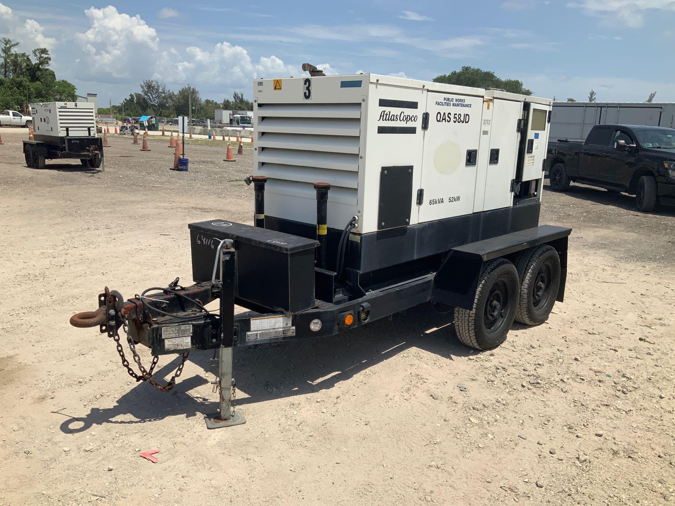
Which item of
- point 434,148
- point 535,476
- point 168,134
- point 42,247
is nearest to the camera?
point 535,476

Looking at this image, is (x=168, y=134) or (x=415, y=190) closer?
(x=415, y=190)

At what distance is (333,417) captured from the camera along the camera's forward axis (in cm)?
425

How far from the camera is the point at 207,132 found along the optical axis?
50938 millimetres

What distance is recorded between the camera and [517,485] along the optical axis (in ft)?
11.5

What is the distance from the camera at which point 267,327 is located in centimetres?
410

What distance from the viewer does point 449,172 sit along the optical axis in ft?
17.5

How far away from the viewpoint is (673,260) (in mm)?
9500

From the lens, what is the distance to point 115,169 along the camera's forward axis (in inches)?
778

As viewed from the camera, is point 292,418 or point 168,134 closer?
point 292,418

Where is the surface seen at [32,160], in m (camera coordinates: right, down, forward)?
(-10.73, -3.26, 19.08)

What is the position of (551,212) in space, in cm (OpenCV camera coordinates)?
(541, -102, 1373)

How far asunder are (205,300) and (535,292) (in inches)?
157

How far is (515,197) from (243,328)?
4.08 m

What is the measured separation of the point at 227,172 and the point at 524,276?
15.7 m

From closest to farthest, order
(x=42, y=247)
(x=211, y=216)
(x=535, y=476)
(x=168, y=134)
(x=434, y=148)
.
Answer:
(x=535, y=476) < (x=434, y=148) < (x=42, y=247) < (x=211, y=216) < (x=168, y=134)

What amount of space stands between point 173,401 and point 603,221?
37.8ft

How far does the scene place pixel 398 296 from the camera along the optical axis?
4895 millimetres

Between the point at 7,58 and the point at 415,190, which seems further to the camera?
the point at 7,58

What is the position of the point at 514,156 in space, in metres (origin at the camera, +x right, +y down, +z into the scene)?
(2.05, -1.12, 6.31)

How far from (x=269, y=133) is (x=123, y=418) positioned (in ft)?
9.54

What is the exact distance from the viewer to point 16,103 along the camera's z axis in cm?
5869

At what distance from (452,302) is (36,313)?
4.49 meters
